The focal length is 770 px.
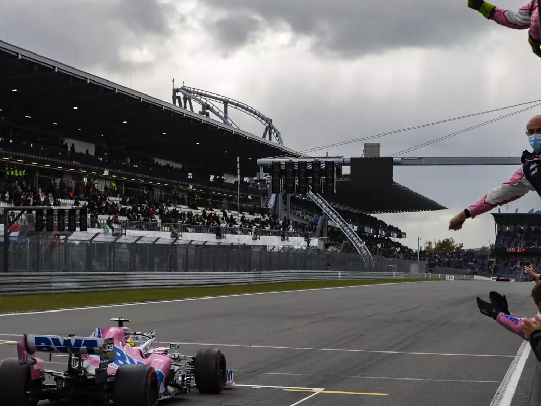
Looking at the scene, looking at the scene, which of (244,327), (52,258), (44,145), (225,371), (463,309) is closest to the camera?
(225,371)

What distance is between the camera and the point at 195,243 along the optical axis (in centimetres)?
4614

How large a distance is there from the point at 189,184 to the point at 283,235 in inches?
395

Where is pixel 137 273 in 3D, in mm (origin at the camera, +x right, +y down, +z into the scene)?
(-5653, 3015, 32710)

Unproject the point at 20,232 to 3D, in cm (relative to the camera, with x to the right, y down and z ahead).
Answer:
(-1069, 127, 3287)

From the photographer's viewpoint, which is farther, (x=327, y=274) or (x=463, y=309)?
(x=327, y=274)

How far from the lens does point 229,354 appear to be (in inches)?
464

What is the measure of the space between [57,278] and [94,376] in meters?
22.1

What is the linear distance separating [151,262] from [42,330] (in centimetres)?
1992

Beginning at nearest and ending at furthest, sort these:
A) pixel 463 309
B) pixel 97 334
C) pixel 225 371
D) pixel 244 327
pixel 97 334
pixel 225 371
pixel 244 327
pixel 463 309

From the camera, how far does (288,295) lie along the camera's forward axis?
30693mm

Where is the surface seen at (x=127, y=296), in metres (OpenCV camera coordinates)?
(-5.25, 3.45, 28.30)

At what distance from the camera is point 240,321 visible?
17810 mm

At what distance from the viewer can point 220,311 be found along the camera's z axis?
21.0 meters

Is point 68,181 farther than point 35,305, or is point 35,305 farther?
point 68,181

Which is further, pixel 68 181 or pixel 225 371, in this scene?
pixel 68 181

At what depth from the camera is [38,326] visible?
1609 cm

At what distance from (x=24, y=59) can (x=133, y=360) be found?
35.5m

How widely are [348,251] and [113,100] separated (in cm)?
3068

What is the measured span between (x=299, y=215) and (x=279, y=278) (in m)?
34.0

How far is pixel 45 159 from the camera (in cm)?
4980

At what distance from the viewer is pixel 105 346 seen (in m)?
6.85

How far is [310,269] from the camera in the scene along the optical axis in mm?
51024
